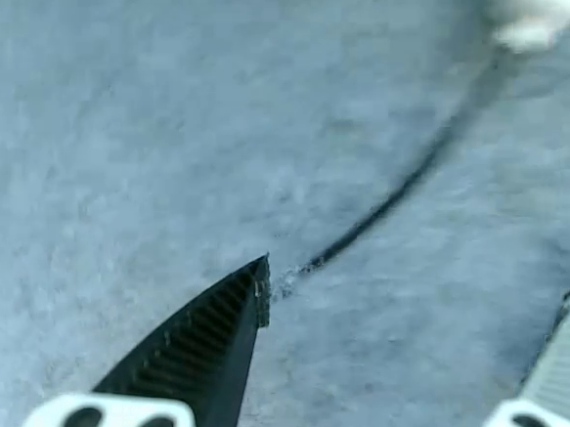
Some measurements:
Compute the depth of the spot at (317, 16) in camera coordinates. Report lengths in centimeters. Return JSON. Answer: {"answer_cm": 14.9}
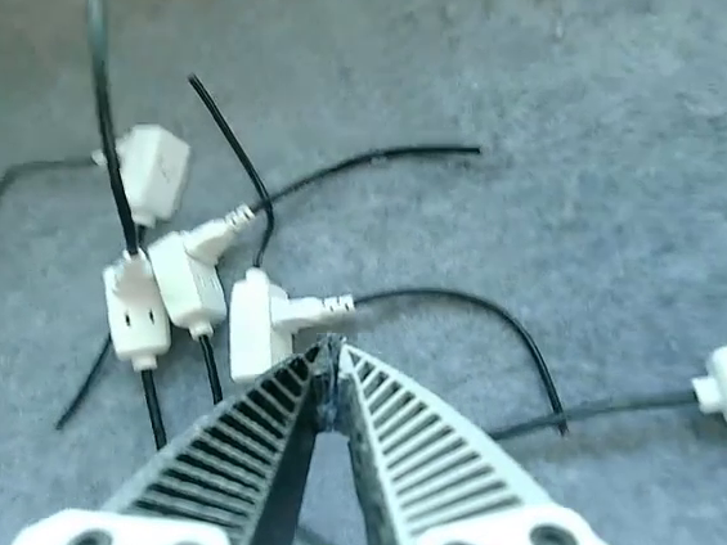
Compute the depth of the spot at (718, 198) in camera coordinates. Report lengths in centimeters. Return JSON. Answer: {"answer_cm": 23.0}
